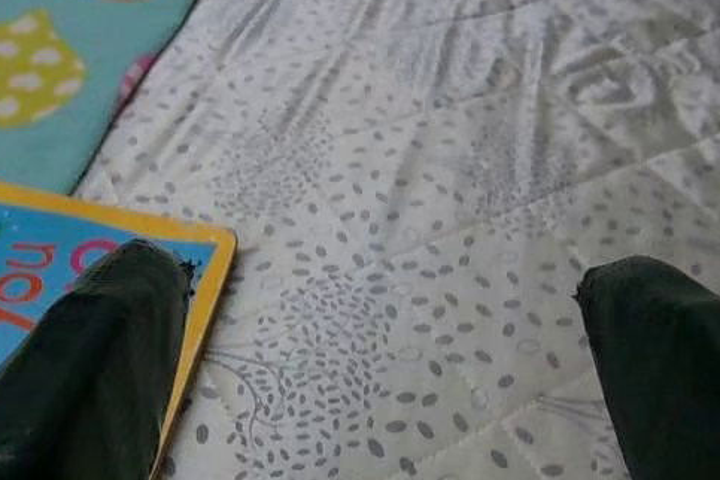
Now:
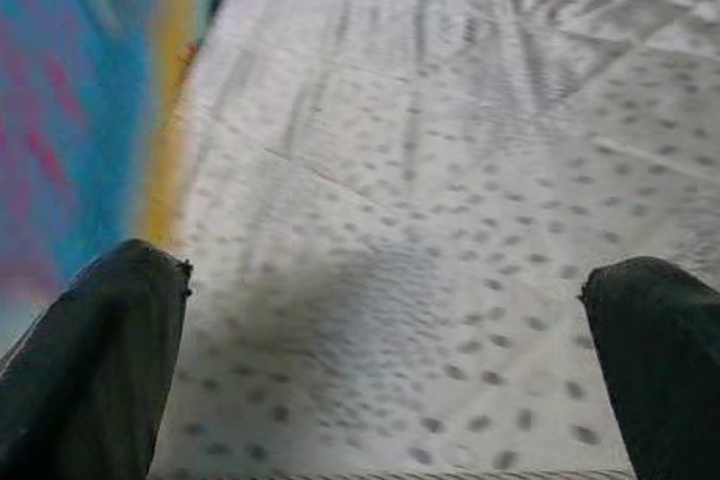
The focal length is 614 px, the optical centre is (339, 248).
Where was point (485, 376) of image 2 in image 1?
[401, 461]
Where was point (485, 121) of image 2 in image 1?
[479, 184]
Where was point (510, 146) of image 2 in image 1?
[494, 223]
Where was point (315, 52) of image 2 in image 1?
[339, 28]
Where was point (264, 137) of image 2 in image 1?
[262, 108]
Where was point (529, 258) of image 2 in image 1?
[475, 353]
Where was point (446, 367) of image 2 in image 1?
[368, 439]
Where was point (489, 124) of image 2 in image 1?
[482, 189]
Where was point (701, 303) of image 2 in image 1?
on the gripper
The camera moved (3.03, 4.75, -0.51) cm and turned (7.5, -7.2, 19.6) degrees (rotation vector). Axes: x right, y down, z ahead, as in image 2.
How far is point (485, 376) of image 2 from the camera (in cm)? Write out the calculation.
Match in image 1: (401, 461)
Lens distortion: small
Without the rotation = (401, 461) rotated by (-7.5, 7.2, -19.6) degrees = (573, 512)
Disparity in y = 512 - 376 = 136 px
Pixels from centre = 512 - 248 = 264 px
Depth = (focal length · move down - pixels from centre · move ahead) / disparity = (614 · 4.75 - 264 · (-0.51)) / 136 = (2916.5 - (-134.64)) / 136 = 3051.14 / 136 = 22.4 cm
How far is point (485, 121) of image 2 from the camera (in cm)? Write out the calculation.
Match in image 1: (479, 184)
Lens distortion: small
Without the rotation = (479, 184) rotated by (-7.5, 7.2, -19.6) degrees = (543, 205)
Disparity in y = 205 - 121 = 84 px
Pixels from centre = 205 - 248 = -43 px
Depth = (focal length · move down - pixels from centre · move ahead) / disparity = (614 · 4.75 - (-43) · (-0.51)) / 84 = (2916.5 - 21.93) / 84 = 2894.57 / 84 = 34.5 cm
